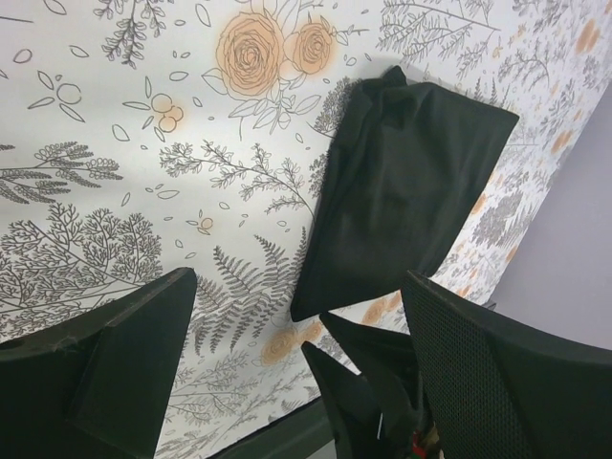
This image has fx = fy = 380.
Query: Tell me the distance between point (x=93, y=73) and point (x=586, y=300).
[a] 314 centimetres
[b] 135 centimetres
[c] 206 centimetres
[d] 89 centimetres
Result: [d]
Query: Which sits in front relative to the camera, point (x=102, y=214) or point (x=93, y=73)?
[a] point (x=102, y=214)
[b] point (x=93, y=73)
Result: [b]
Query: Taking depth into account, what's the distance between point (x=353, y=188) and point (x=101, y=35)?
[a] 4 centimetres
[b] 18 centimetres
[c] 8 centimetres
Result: [b]
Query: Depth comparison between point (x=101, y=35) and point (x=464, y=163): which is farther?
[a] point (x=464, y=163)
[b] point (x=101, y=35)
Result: [a]
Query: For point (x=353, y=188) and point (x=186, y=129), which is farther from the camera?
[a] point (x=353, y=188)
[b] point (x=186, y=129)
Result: [a]
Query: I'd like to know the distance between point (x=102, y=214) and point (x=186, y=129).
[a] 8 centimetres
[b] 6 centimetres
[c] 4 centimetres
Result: [b]
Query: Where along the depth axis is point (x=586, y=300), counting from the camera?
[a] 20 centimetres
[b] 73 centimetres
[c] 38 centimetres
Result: [b]
